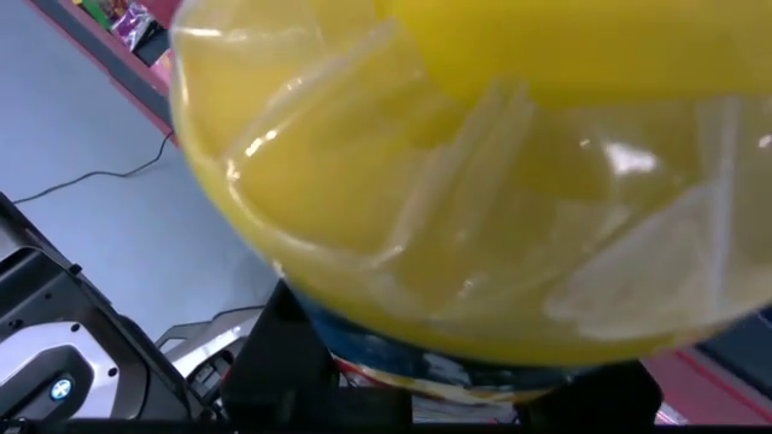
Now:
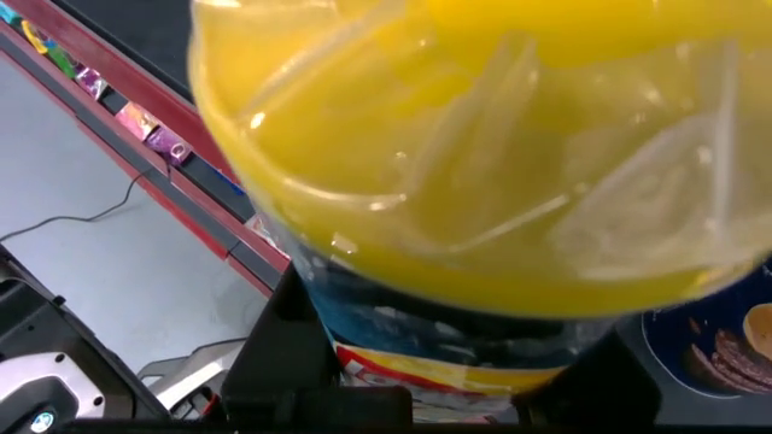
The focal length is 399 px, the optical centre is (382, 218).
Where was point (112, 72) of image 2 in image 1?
[162, 7]
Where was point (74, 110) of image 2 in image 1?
[105, 65]
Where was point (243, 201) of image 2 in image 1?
hidden
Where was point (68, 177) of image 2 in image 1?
[102, 133]
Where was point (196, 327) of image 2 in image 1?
[227, 281]
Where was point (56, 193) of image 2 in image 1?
[91, 148]
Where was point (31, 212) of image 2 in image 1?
[70, 167]
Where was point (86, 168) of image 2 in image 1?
[119, 124]
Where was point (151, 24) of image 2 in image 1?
out of view
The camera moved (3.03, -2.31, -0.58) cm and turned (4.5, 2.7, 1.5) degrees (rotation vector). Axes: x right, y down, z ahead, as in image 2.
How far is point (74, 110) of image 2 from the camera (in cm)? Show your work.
Match in image 1: (105, 65)
Lens distortion: small
With the camera's turn undone = (105, 65) rotated by (-4.5, -2.7, -1.5) degrees = (80, 103)
Parallax in y = 103 − 110 = -7 px, too small to triangulate
Estimated depth ≈ 142.8 cm
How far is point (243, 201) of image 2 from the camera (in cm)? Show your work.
Match in image 1: hidden, so can't triangulate
Estimated depth ≈ 73.8 cm
